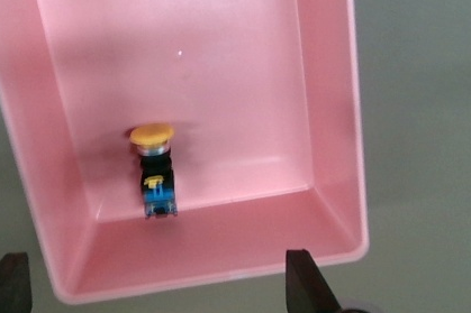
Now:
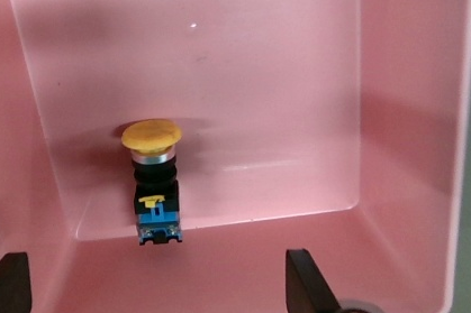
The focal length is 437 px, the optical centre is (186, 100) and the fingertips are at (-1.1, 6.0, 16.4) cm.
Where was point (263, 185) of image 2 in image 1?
[239, 172]
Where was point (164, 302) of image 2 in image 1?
[165, 256]
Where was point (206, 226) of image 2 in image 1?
[196, 205]
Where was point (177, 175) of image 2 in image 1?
[172, 165]
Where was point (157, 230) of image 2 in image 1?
[159, 207]
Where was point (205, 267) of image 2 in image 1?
[195, 233]
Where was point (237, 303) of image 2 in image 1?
[219, 253]
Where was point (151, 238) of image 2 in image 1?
[154, 214]
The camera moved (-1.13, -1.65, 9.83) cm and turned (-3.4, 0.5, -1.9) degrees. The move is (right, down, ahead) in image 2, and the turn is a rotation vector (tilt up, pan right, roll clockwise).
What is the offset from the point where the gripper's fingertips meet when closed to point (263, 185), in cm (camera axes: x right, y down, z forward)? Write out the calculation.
Match in image 1: (239, 172)
Lens distortion: small
Corrected for the turn = (239, 172) rotated by (3.4, -0.5, 1.9) degrees = (233, 147)
Parallax in y = 147 - 185 = -38 px
Pixels from centre = 147 - 100 = 47 px
Depth = (focal length * move down - pixels from centre * move ahead) / parallax = (437 * (-1.65) - 47 * 9.83) / (-38) = (-721.05 - 462.01) / (-38) = -1183.06 / (-38) = 31.1 cm
Right of the camera = (x - centre x) * depth / focal length = (263 - 186) * 31.1 / 437 = 5.5 cm
Down from the camera = (y - centre y) * depth / focal length = (185 - 100) * 31.1 / 437 = 6.0 cm
Offset = (right, down, depth) - fingertips = (5.5, 6.0, 31.1) - (-1.1, 6.0, 16.4) = (6.6, 0.0, 14.7) cm
Between the fingers? no
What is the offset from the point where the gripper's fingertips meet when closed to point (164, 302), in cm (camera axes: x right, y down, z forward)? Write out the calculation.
Match in image 1: (165, 256)
Lens distortion: small
Corrected for the turn = (165, 256) rotated by (3.4, -0.5, 1.9) degrees = (157, 227)
Parallax in y = 227 - 302 = -75 px
Pixels from centre = 227 - 100 = 127 px
Depth = (focal length * move down - pixels from centre * move ahead) / parallax = (437 * (-1.65) - 127 * 9.83) / (-75) = (-721.05 - 1248.41) / (-75) = -1969.46 / (-75) = 26.3 cm
Right of the camera = (x - centre x) * depth / focal length = (164 - 186) * 26.3 / 437 = -1.3 cm
Down from the camera = (y - centre y) * depth / focal length = (302 - 100) * 26.3 / 437 = 12.2 cm
Offset = (right, down, depth) - fingertips = (-1.3, 12.2, 26.3) - (-1.1, 6.0, 16.4) = (-0.2, 6.2, 9.9) cm
Between the fingers? no
